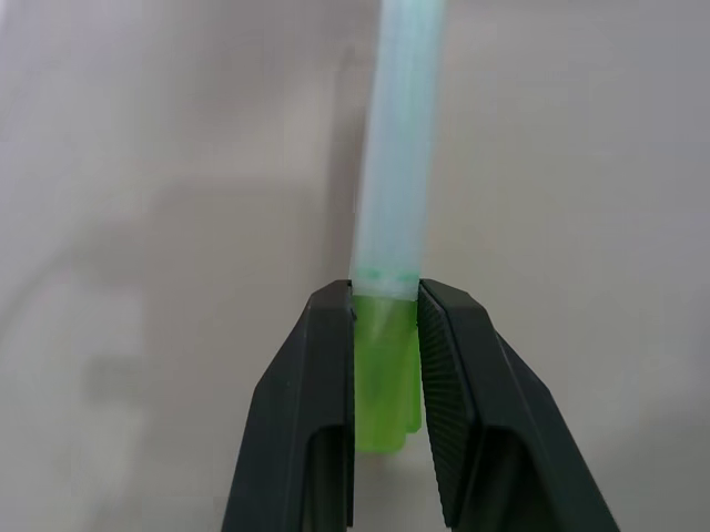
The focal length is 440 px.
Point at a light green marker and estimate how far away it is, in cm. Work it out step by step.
Location: (401, 126)
Opposite edges: (358, 223), (424, 226)
Size in pixels = √((424 - 358)² + (226 - 223)²) = 66 px
True size ≈ 1.4 cm
Distance = focal length · true size / size in pixels = 440 · 1.4 / 66 = 9.3 cm
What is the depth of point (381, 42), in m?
0.097
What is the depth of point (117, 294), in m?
0.133
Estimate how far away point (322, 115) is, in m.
0.137
